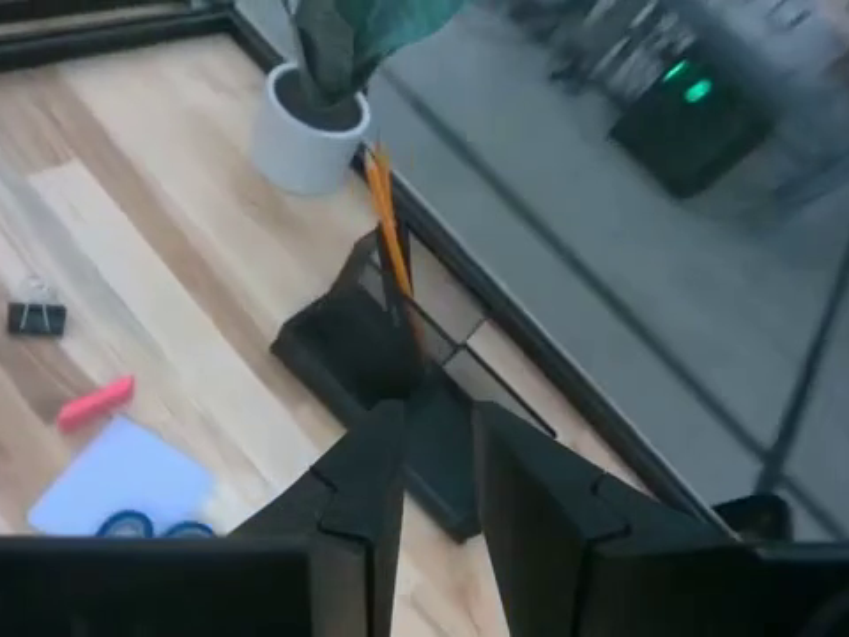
When adding a border on one side to centre the black binder clip, which side gets the border, left or right?
left
If you kept only the pixel columns with index below width / 2, would the black binder clip still be visible?
yes
To blur out the pink eraser for privacy, which half of the image should I blur, right or left?
left
